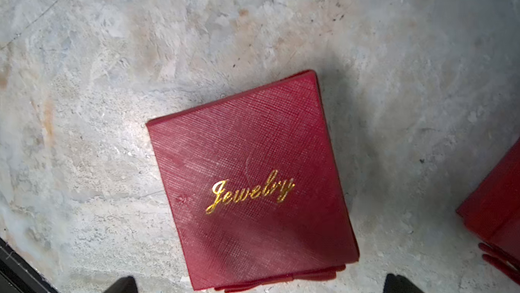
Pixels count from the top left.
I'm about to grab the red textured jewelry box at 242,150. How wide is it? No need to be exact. About 8 centimeters across.
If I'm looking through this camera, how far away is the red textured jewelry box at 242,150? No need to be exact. It's 12 centimeters away.
